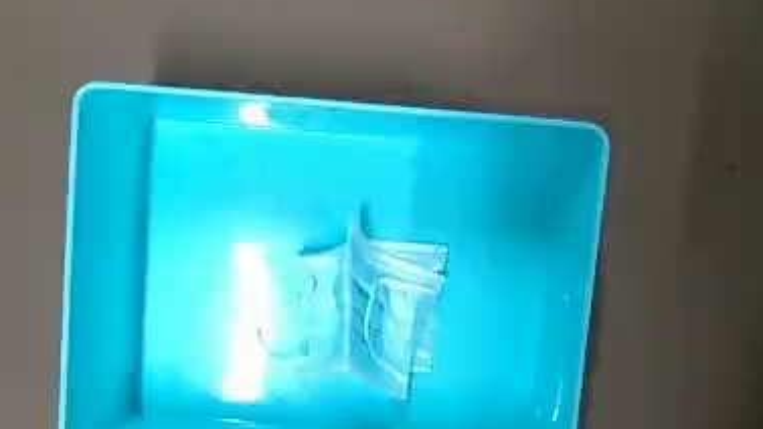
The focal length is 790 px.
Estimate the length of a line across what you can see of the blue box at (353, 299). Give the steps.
Physical size ≈ 32.3 cm
Endpoints: (65, 275), (587, 320)
Apparent size = √((587 − 65)² + (320 − 275)²) = 524 px
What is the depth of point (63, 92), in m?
0.567
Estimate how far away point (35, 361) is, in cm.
58.6
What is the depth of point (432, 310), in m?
0.579
